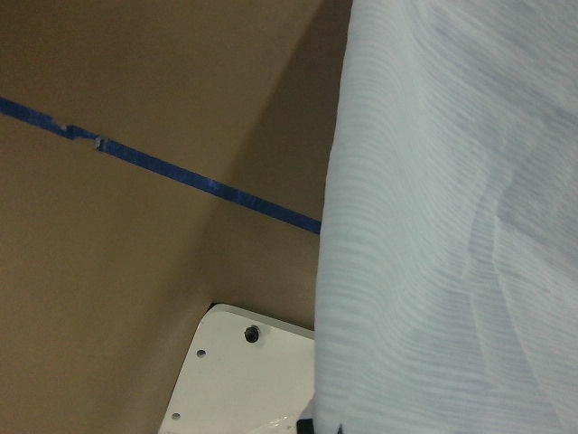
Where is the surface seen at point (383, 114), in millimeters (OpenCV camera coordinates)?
(46, -52, 208)

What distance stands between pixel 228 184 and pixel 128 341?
14.8cm

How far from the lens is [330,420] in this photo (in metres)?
0.151

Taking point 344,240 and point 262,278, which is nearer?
point 344,240

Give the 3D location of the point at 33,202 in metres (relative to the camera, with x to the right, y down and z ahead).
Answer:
(-0.182, -0.012, 0.298)

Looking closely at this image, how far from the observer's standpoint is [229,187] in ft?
1.002

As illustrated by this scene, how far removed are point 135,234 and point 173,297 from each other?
0.057m

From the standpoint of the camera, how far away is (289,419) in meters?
0.352

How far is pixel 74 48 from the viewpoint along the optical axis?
0.275 m

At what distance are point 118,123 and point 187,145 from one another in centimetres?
4.8

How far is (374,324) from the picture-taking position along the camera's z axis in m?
0.193

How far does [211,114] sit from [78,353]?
214mm

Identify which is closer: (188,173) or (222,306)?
(188,173)

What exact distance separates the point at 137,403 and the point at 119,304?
89 mm

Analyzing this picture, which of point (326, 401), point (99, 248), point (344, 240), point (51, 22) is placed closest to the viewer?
point (326, 401)

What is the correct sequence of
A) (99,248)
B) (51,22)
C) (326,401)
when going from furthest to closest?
(99,248), (51,22), (326,401)

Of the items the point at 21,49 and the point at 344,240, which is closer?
the point at 344,240

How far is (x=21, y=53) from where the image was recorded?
274mm

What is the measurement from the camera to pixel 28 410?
33.9 centimetres

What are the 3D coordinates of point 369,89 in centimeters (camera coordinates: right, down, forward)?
(3.9, -6.3, 20.5)

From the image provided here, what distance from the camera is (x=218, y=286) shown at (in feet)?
1.059

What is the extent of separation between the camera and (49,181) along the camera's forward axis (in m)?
0.295

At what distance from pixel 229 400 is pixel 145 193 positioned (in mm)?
179
